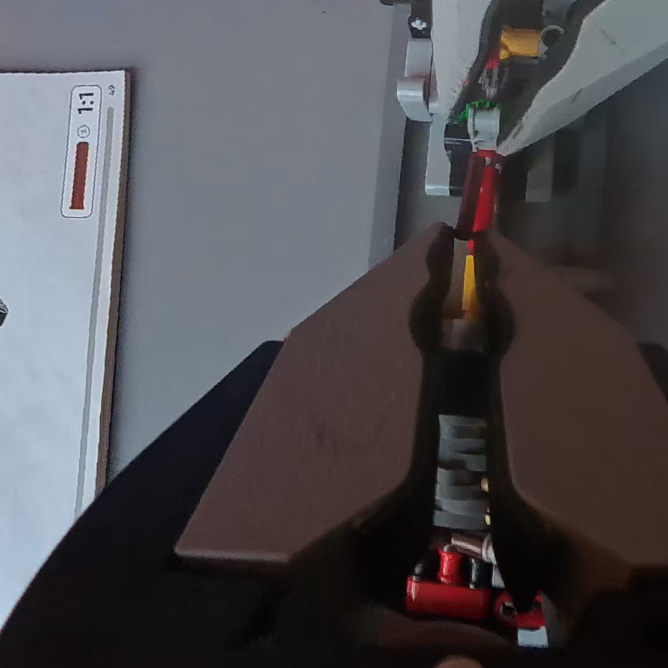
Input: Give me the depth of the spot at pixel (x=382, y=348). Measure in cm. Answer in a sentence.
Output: In camera coordinates, the spot at pixel (x=382, y=348) has a depth of 9.5 centimeters.
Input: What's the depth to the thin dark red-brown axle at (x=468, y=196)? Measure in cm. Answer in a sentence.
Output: In this image, the depth of the thin dark red-brown axle at (x=468, y=196) is roughly 15.1 centimeters.
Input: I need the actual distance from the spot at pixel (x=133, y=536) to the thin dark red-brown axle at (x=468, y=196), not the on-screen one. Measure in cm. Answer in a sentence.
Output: The direct distance between the spot at pixel (x=133, y=536) and the thin dark red-brown axle at (x=468, y=196) works out to 11.2 centimeters.
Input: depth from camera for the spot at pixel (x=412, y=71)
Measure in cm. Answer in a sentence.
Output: The spot at pixel (x=412, y=71) is at a depth of 17.2 centimeters.
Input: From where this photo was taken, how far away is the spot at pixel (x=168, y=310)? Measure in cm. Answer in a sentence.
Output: From the lens, the spot at pixel (x=168, y=310) is about 21.9 centimeters away.
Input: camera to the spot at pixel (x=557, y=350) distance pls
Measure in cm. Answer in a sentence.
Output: Looking through the camera, the spot at pixel (x=557, y=350) is about 8.8 centimeters away.
